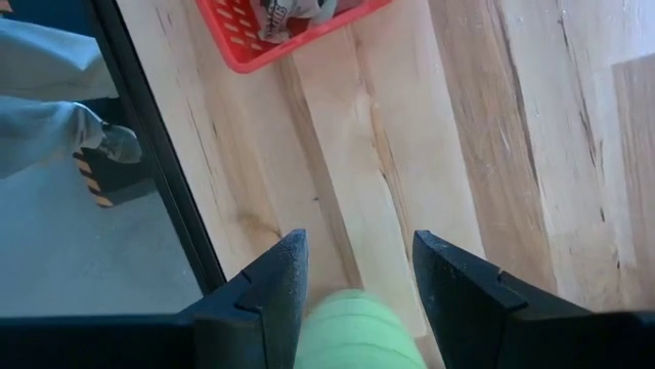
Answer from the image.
The red basket at <239, 47> is located 12.0 centimetres from the end effector's fingertips.
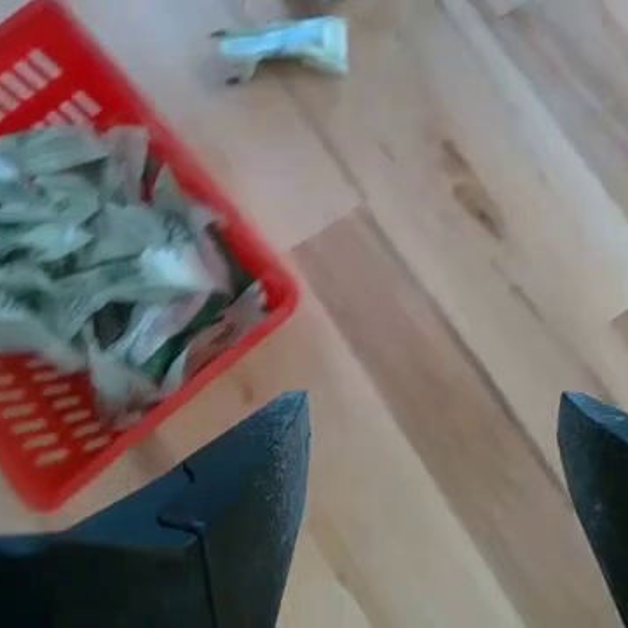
The red basket at <32, 79> is located 21.9 centimetres from the end effector's fingertips.
